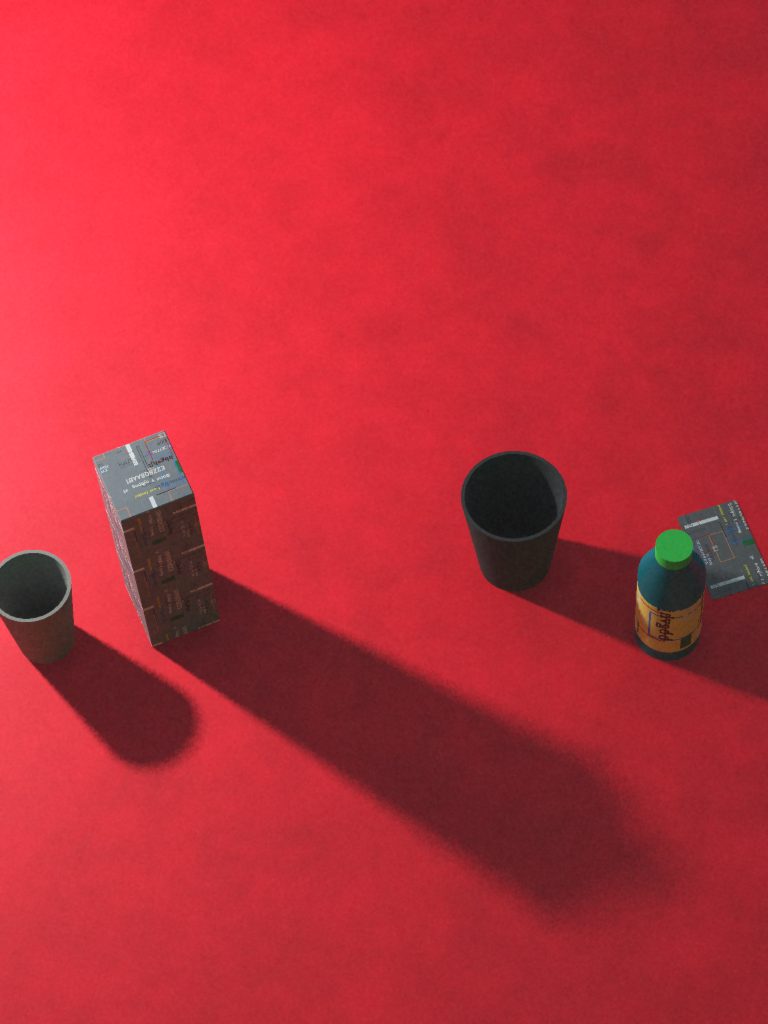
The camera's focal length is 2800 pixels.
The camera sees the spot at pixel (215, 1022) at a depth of 7.2 ft.
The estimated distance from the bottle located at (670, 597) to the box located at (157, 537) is 1.4 ft.
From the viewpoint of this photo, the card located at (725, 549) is 7.8 ft away.
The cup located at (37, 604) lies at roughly 7.8 ft from the camera.
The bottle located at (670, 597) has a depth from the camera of 7.4 ft.
